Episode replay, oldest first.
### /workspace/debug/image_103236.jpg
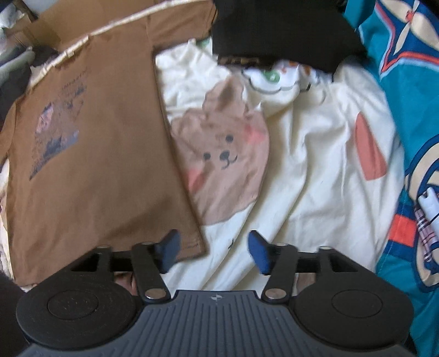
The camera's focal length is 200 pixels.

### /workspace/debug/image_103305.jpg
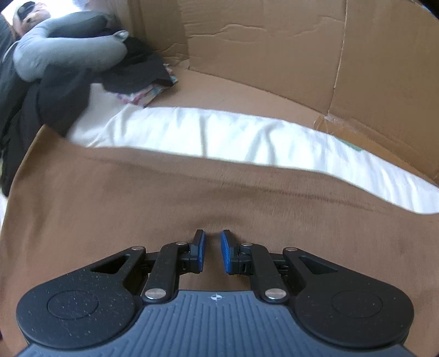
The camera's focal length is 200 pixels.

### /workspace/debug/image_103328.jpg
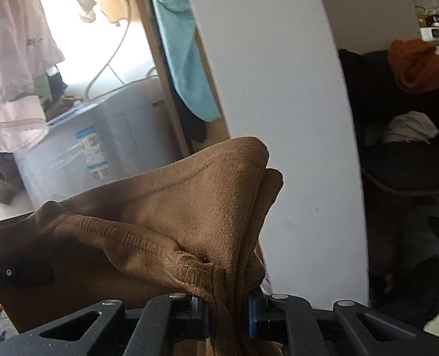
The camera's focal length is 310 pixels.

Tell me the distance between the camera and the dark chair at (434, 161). I'd estimate 27.6 in.
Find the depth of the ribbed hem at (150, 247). I'd say 5.5 in.
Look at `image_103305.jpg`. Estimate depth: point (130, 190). The depth is 7.0 in.
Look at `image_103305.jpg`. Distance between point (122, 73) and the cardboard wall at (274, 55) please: It's about 10.5 in.
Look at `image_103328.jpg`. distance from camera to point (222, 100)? 23.1 in or so.
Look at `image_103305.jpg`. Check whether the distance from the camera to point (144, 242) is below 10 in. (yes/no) yes
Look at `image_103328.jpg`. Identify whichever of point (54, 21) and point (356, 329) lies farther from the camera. That would be point (54, 21).
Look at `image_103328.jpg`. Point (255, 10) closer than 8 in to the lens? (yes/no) no
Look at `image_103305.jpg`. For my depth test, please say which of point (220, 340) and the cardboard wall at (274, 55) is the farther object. It would be the cardboard wall at (274, 55).
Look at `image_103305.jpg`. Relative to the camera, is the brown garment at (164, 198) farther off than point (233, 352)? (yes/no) yes
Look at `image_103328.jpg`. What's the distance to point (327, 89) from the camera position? Depth: 20.9 in.
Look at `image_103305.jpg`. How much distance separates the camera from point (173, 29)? The camera is 13.0 in from point (173, 29).
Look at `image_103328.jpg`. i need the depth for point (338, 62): The camera is 20.0 in from point (338, 62).
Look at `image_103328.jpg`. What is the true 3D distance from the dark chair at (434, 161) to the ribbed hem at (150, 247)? About 33.6 in, straight-line.
